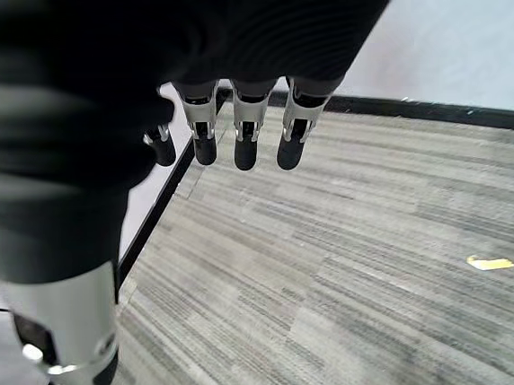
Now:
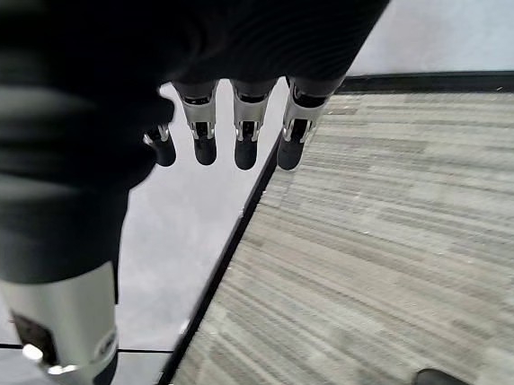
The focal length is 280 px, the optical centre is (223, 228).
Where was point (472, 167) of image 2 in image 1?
[317, 173]
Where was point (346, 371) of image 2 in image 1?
[211, 326]
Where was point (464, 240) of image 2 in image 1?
[301, 228]
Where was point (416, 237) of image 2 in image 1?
[273, 225]
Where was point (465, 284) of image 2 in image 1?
[296, 261]
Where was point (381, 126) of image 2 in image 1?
[267, 135]
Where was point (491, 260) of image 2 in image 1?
[315, 244]
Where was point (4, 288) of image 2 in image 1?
on the gripper
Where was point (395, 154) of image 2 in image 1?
[272, 159]
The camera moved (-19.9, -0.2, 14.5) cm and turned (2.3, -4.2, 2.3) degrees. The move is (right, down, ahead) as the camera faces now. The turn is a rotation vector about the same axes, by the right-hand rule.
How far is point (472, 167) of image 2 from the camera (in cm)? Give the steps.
In image 1: (317, 173)
Lens distortion: small
Corrected for the turn = (317, 173) rotated by (-2.3, 4.2, -2.3) degrees = (338, 179)
Parallax in x = 338 - 472 = -134 px
Pixels from centre = 338 - 223 = 115 px
Depth = (focal length * move right - pixels from centre * move ahead) / parallax = (280 * (-19.9) - 115 * 14.5) / (-134) = (-5572 - 1667.5) / (-134) = -7239.5 / (-134) = 54.0 cm
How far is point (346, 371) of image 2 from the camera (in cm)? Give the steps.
In image 1: (211, 326)
Lens distortion: small
Corrected for the turn = (211, 326) rotated by (-2.3, 4.2, -2.3) degrees = (236, 339)
Parallax in x = 236 - 346 = -110 px
Pixels from centre = 236 - 223 = 13 px
Depth = (focal length * move right - pixels from centre * move ahead) / parallax = (280 * (-19.9) - 13 * 14.5) / (-110) = (-5572 - 188.5) / (-110) = -5760.5 / (-110) = 52.4 cm
